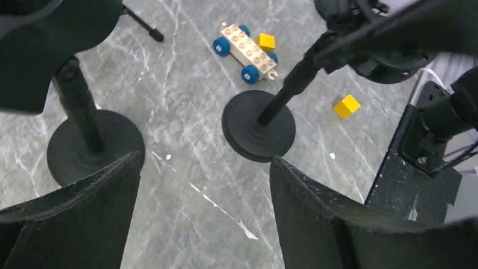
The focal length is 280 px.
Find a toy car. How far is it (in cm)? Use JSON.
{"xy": [235, 43], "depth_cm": 43.5}
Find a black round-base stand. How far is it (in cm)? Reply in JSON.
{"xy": [260, 141], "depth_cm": 39.3}
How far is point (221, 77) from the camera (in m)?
0.44
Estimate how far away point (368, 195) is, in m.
0.42
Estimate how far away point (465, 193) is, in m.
0.45
